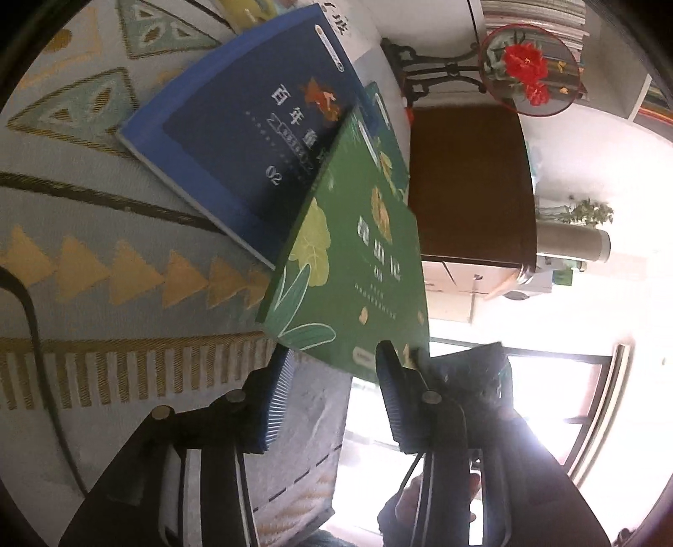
Depth of pixel (268, 145) from the viewer?
A) 0.133 m
B) 0.083 m
C) 0.215 m
Answer: A
Distance to pixel (472, 244) exceeds distance to pixel (299, 95) by how much?
A) 1.884 m
B) 0.968 m
C) 0.498 m
D) 0.256 m
Answer: D
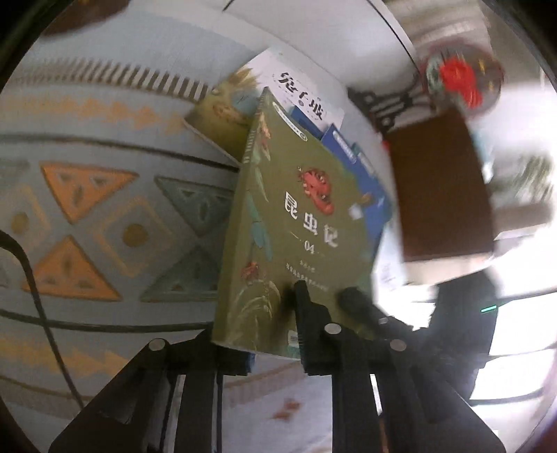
Depth of pixel (403, 198) from the viewer?
A) 0.153 m
B) 0.267 m
C) 0.467 m
Answer: C
Distance to pixel (399, 123) exceeds distance to pixel (295, 171) by how much?
A) 0.309 m
B) 0.670 m
C) 1.452 m
Answer: A
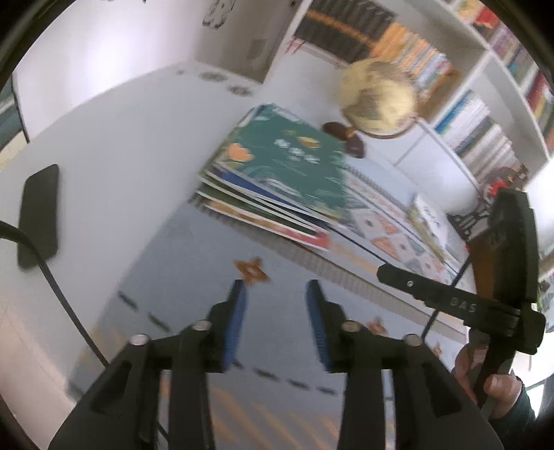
Depth of pixel (304, 398) from the viewer?
A) 0.055 m
B) 0.100 m
C) 0.179 m
Answer: C
Distance to pixel (307, 237) exceeds distance to pixel (131, 298) by how much?
A) 0.105 m
B) 0.051 m
C) 0.025 m
D) 0.012 m
Answer: A
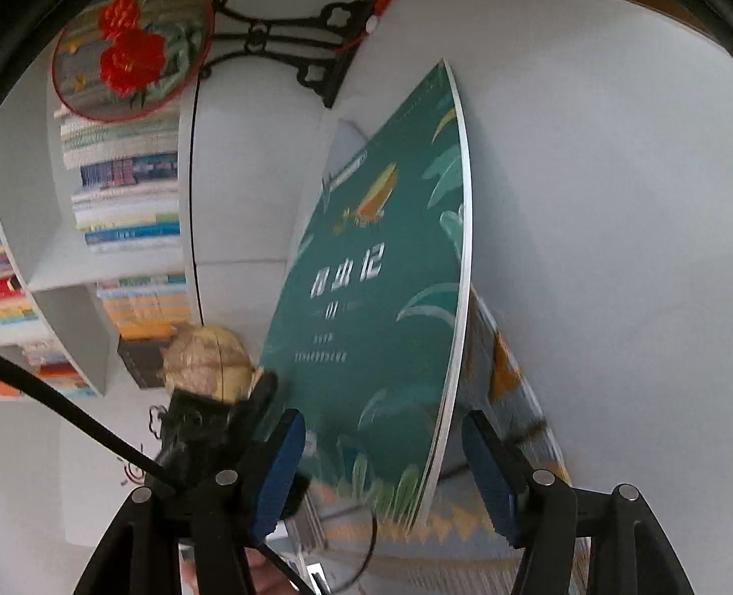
Depth of pixel (128, 269) from the viewer?
A) 0.130 m
B) 0.248 m
C) 0.898 m
D) 0.471 m
Answer: D
Distance to pixel (353, 139) exceeds distance to pixel (290, 415) by how much?
A) 0.621 m
B) 0.297 m
C) 0.142 m
Answer: C
